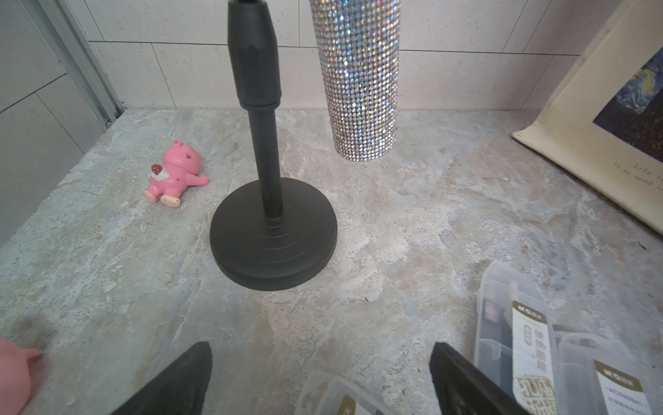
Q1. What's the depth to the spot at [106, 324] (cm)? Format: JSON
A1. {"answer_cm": 15.7}

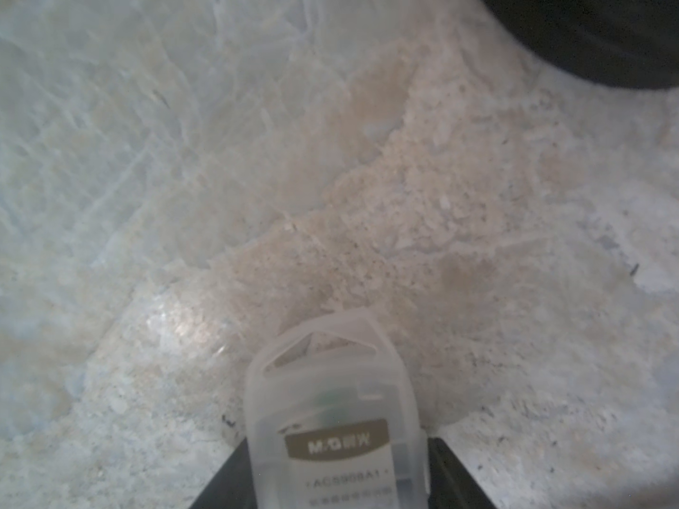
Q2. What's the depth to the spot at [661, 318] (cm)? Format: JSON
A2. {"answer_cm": 8.6}

